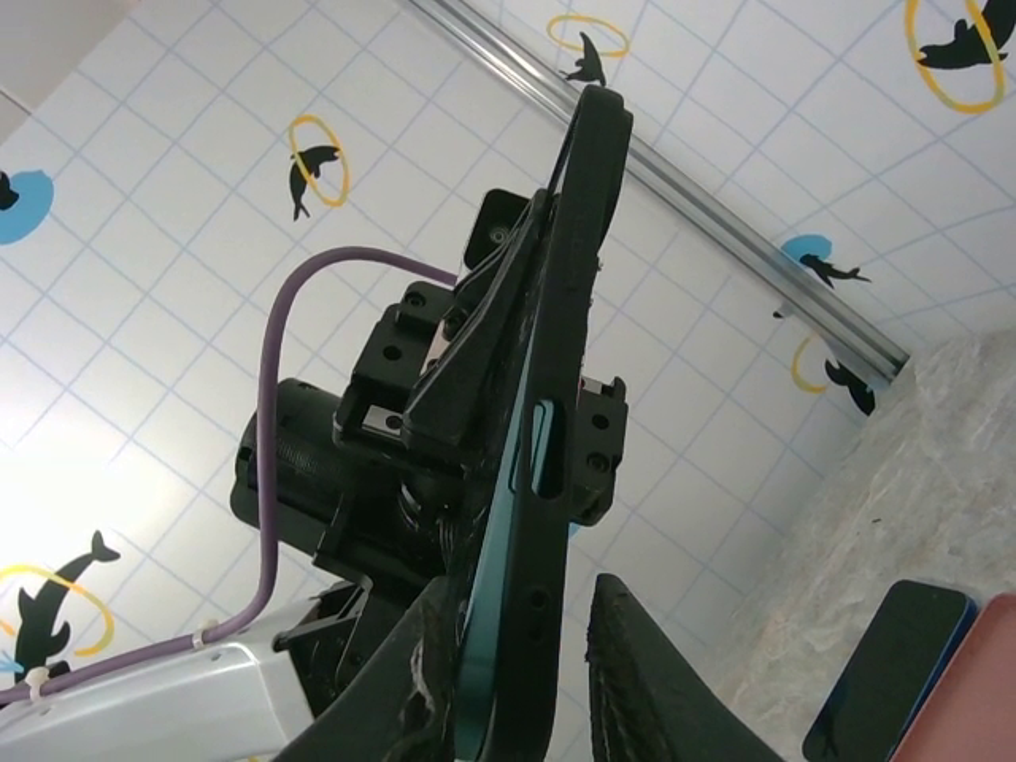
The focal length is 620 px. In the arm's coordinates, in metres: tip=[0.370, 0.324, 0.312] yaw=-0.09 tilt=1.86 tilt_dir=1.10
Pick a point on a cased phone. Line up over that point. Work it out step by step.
Cased phone: at (892, 670)
Spot straight below the gripper: (527, 608)
Offset right in the picture ≈ 0.034 m
Offset up in the picture ≈ 0.319 m (measured parallel to the ground, though from here the point appears below the landing spot)
Picture right, in the arm's axes = (cos(yaw), sin(yaw)) = (cos(-0.09), sin(-0.09)) = (0.996, -0.090)
Picture up, in the arm's axes = (-sin(yaw), cos(yaw)) = (0.090, 0.996)
Move = offset right × picture right + offset up × picture up = 0.034 × (0.996, -0.090) + 0.319 × (0.090, 0.996) = (0.063, 0.315) m
Goal = tip + move = (0.370, 0.324) + (0.063, 0.315) = (0.433, 0.639) m
Distance to move = √(0.063² + 0.315²) = 0.321 m
Lined up to begin with (within 0.02 m)? 0.321 ≥ 0.02, so no
